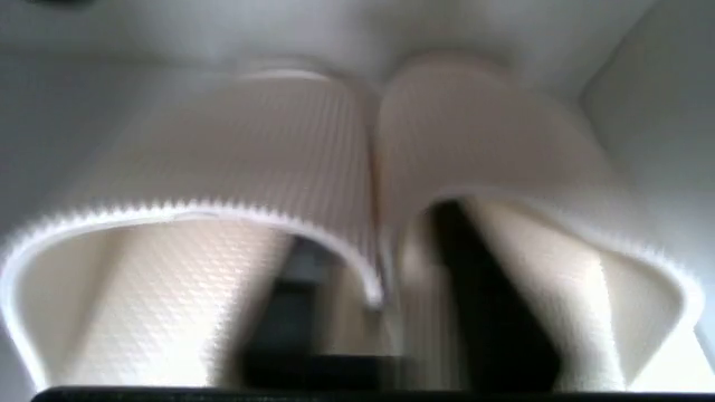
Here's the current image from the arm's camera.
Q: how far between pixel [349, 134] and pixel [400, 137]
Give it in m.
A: I get 0.017 m.
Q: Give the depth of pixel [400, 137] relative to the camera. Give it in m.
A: Close to 0.120 m.
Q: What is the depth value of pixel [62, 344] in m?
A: It's about 0.106 m away.
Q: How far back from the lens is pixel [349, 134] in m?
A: Approximately 0.121 m.
